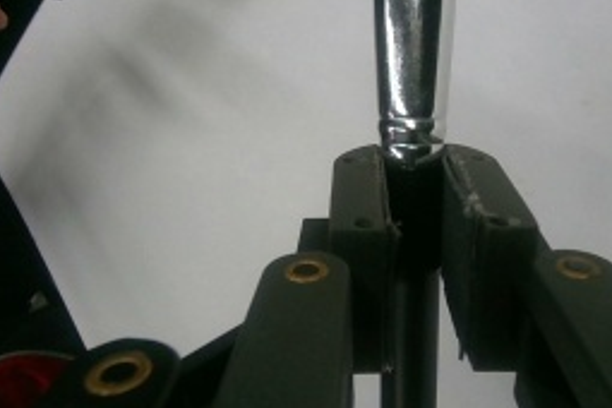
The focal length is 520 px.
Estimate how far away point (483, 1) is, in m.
0.21
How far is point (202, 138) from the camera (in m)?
0.28
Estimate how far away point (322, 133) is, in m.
0.23
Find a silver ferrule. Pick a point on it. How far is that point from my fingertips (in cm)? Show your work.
Where the fingertips would meet: at (414, 236), depth ~ 11.2 cm
Silver ferrule: at (418, 104), depth ~ 8.0 cm
Forward = object depth - fingertip depth = 8.0 - 11.2 = -3.2 cm
Right of the fingertips ~ -0.2 cm
Down from the fingertips ~ -2.2 cm
Total distance = sqrt(forward**2 + right**2 + down**2) = sqrt((-3.2)**2 + (-0.2)**2 + (-2.2)**2) = 3.9 cm
